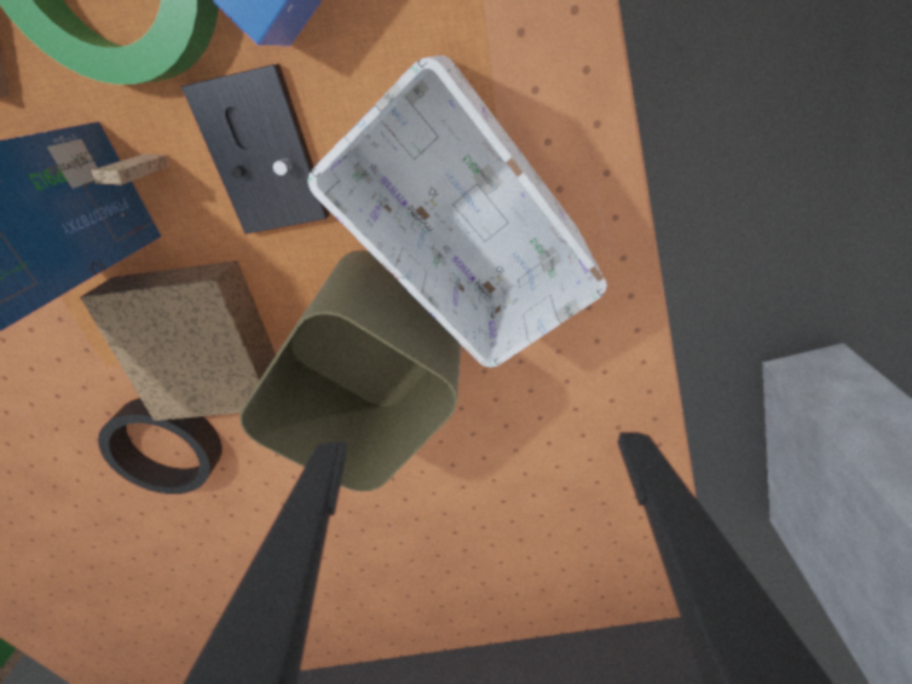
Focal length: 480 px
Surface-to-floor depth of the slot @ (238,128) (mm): 3
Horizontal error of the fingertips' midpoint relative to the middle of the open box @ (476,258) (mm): 14
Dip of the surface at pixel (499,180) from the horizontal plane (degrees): 0
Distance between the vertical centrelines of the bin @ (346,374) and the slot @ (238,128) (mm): 162
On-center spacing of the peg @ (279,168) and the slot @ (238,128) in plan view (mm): 33
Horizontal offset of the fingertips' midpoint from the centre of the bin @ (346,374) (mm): 126
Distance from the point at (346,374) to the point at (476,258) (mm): 144
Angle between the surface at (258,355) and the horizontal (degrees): 90
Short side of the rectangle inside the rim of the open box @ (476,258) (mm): 76
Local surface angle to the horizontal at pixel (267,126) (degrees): 0
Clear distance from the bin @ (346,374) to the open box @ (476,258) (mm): 18
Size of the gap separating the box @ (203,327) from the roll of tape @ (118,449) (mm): 9
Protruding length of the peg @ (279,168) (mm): 11
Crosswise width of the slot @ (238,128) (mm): 10
